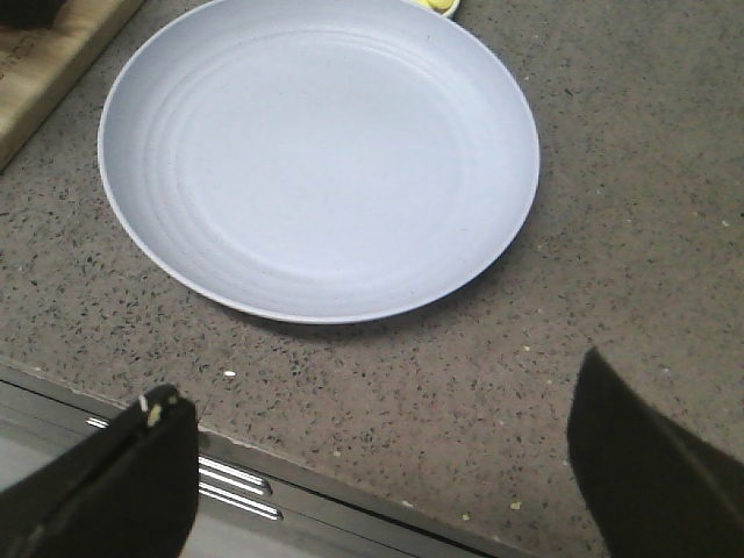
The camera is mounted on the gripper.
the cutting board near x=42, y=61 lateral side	left
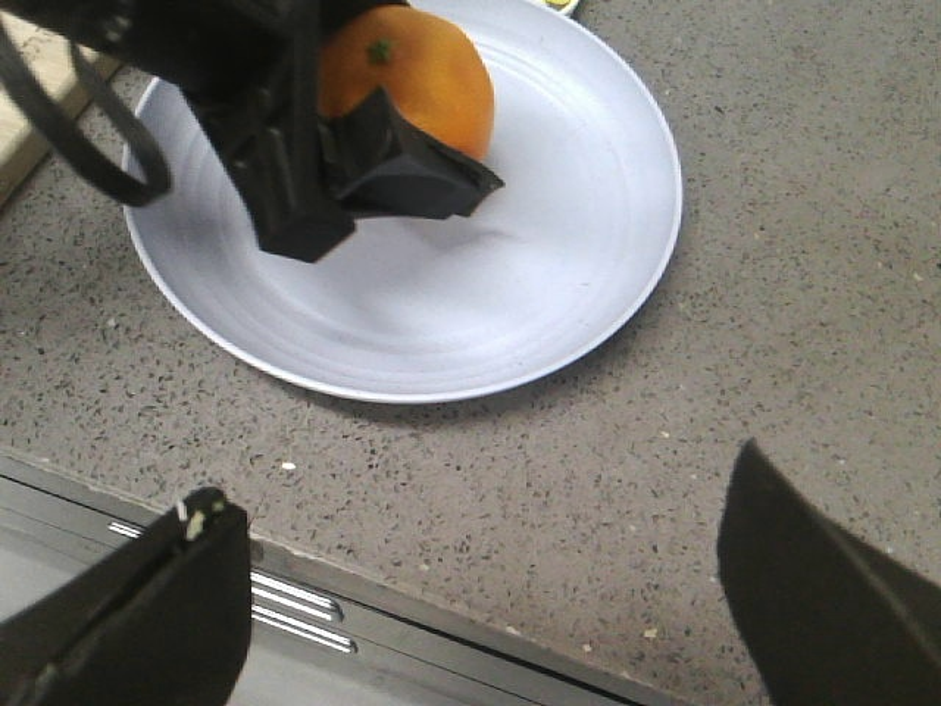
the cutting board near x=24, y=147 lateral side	left
